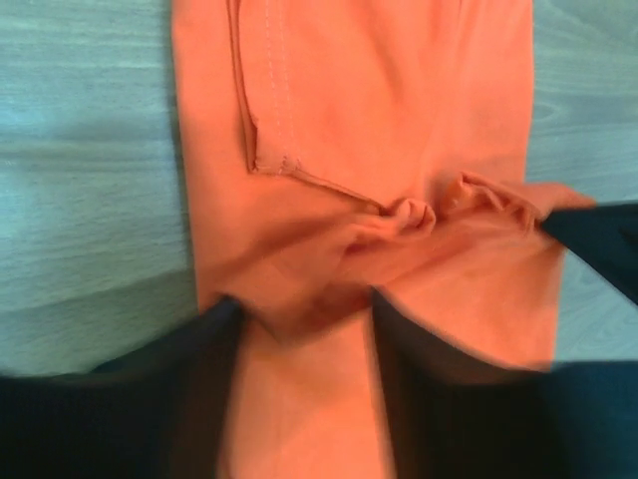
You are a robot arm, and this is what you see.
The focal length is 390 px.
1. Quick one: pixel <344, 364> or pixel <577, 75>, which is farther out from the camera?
pixel <577, 75>
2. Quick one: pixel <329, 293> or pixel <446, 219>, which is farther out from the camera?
pixel <446, 219>
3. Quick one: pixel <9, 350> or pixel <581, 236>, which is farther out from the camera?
pixel <581, 236>
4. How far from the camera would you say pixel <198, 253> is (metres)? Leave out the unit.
0.159
